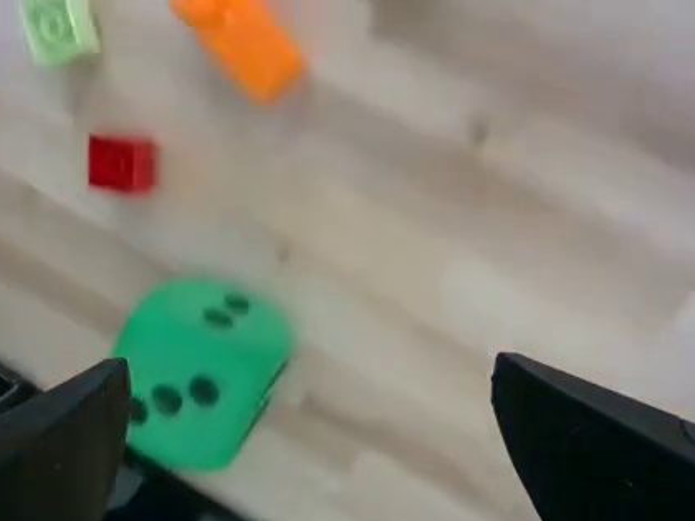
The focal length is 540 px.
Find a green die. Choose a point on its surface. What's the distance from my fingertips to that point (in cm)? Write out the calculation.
Where the fingertips would meet: pixel (325, 386), depth ≈ 10.9 cm
Green die: pixel (201, 372), depth ≈ 26.0 cm
Ahead = object depth - fingertip depth = 26.0 - 10.9 = 15.1 cm
Right of the fingertips ≈ -4.5 cm
Down from the fingertips ≈ 1.9 cm
Distance = √(ahead² + right² + down²) = √(15.1² + (-4.5)² + 1.9²) = 15.9 cm
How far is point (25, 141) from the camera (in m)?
0.344
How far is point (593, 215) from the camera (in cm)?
26.1
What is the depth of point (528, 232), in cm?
27.2
